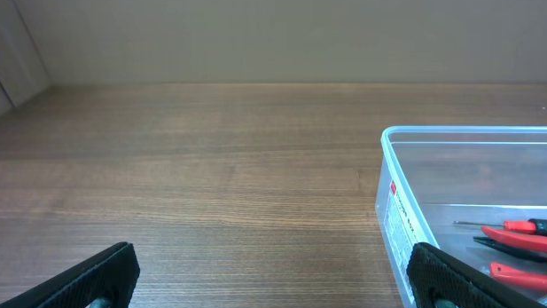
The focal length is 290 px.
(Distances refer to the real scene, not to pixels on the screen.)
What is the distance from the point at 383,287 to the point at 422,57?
48.9 centimetres

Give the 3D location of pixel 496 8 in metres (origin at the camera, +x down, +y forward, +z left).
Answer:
(-0.261, 0.509, -0.400)

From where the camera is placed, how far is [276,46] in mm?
578

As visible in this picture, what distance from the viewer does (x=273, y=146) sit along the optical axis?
1.398 ft

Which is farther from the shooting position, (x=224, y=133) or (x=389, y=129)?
(x=224, y=133)

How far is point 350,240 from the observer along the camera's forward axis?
0.948ft

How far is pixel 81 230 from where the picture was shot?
310 millimetres

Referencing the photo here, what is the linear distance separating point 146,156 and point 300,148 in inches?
8.76

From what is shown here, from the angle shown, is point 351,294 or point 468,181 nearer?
point 351,294

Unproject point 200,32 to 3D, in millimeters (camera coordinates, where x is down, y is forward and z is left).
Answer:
(-241, 570, 144)

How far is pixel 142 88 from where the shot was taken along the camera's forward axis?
0.61 meters

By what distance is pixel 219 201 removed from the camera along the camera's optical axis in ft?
1.11

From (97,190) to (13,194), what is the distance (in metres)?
0.10

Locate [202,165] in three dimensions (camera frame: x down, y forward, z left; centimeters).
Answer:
(1.6, 39.6, 9.7)

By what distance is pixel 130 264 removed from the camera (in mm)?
92

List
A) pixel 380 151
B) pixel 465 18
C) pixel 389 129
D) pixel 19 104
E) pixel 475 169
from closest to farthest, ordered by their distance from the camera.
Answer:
1. pixel 389 129
2. pixel 475 169
3. pixel 380 151
4. pixel 465 18
5. pixel 19 104

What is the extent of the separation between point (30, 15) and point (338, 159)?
66.1 centimetres

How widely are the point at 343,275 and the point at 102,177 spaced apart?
327 millimetres

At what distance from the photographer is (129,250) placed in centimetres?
9.2

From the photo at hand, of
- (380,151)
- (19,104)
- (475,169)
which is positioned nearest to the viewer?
(475,169)

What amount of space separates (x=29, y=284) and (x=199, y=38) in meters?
0.48

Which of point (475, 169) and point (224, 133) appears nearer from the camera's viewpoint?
point (475, 169)

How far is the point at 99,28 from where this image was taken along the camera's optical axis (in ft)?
1.90
